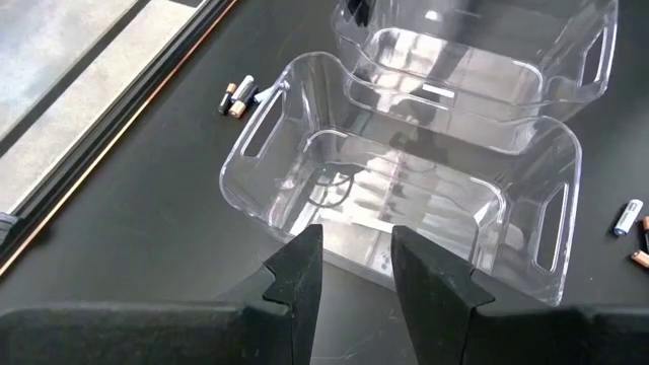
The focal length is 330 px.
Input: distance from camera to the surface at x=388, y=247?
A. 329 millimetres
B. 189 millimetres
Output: A. 329 millimetres
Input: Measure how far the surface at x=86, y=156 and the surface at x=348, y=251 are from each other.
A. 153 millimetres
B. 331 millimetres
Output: B. 331 millimetres
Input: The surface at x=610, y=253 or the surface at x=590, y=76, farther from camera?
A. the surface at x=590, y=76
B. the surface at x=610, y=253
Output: A. the surface at x=590, y=76
